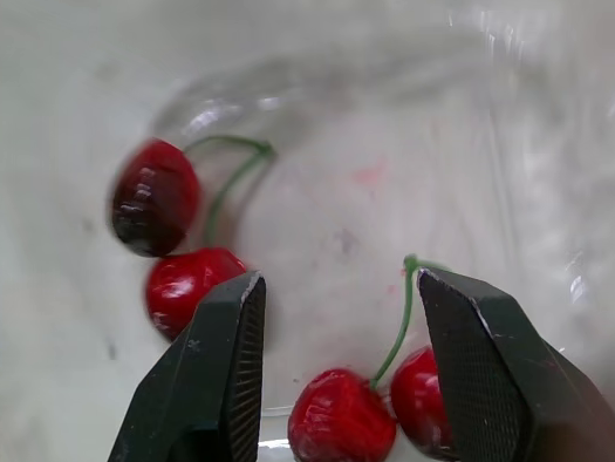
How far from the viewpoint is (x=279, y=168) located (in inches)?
5.92

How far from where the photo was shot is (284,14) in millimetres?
149

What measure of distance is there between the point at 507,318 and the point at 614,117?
0.097m

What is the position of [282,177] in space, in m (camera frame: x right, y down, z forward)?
(-0.008, -0.017, 0.150)

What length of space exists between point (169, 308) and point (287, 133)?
0.219 feet

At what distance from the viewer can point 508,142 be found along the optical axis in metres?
0.138

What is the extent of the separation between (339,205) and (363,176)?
0.040 ft

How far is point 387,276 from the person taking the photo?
147 millimetres

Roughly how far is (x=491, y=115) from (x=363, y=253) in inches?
2.24

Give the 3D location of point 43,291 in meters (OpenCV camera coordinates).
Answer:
(-0.095, 0.022, 0.163)

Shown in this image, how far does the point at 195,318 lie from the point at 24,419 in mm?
139

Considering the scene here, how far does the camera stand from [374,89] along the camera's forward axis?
5.75 inches

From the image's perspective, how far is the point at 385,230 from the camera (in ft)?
0.481

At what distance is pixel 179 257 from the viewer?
14.3 cm

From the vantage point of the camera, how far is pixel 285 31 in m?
0.149

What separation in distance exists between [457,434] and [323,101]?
0.344ft

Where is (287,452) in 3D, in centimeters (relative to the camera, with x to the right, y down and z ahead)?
(-0.7, 7.3, 14.9)

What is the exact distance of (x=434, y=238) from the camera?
0.474ft
